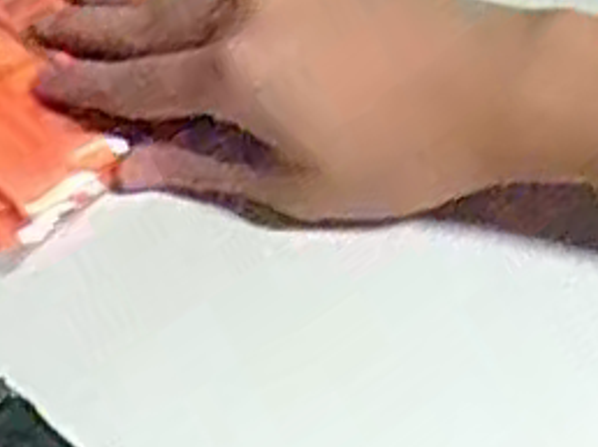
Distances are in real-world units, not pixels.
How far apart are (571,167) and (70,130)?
169 millimetres

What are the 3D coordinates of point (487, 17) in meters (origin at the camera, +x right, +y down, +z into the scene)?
(0.057, -0.063, 0.404)

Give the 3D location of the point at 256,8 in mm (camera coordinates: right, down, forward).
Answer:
(-13, -66, 408)

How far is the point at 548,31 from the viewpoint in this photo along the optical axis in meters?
0.402

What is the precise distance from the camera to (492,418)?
41.7cm

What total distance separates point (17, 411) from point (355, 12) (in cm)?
15.7

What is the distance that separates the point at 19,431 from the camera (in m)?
0.396

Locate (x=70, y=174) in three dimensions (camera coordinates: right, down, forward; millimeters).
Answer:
(-75, -16, 443)

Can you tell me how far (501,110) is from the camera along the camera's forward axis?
403 mm

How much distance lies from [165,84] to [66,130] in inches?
1.98

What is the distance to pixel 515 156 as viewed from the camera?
0.408m

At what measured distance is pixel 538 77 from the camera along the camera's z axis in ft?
1.317

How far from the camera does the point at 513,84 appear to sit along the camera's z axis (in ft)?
1.319

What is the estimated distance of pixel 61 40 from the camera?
1.524 feet

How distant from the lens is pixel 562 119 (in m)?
0.401
